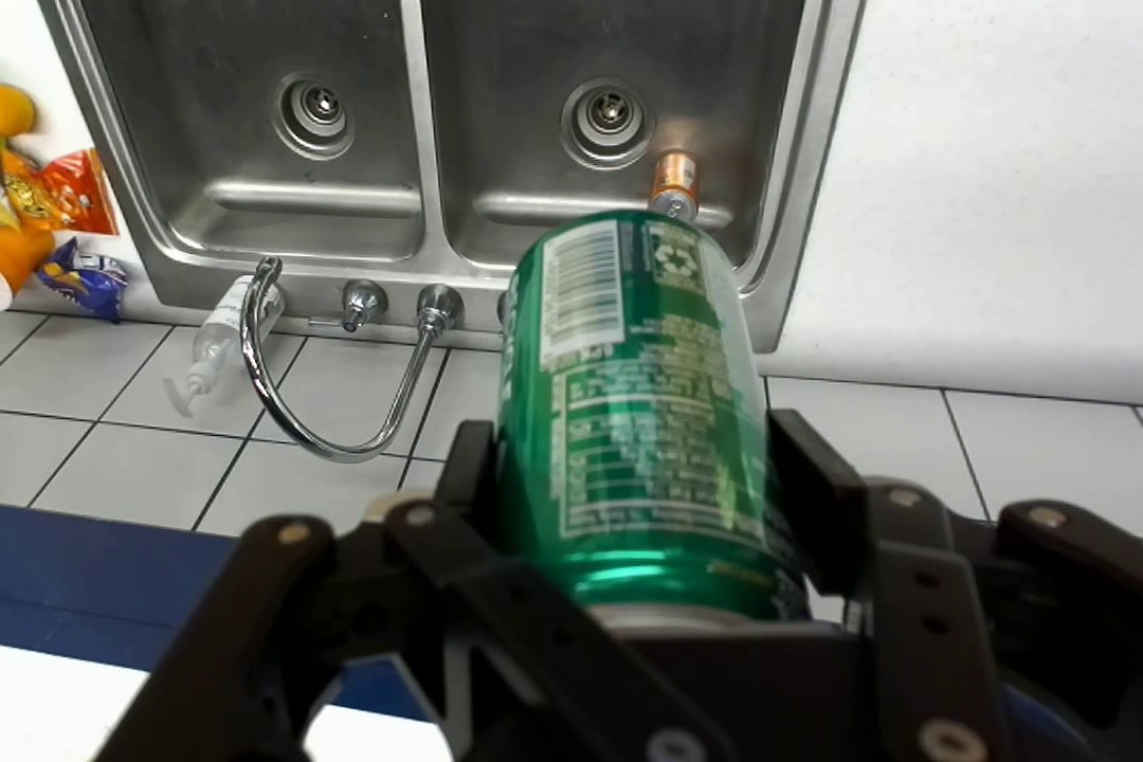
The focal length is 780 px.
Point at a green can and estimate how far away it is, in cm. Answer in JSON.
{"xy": [640, 413], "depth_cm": 13.6}
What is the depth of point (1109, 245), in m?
0.762
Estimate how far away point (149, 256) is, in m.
1.017
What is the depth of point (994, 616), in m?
0.115
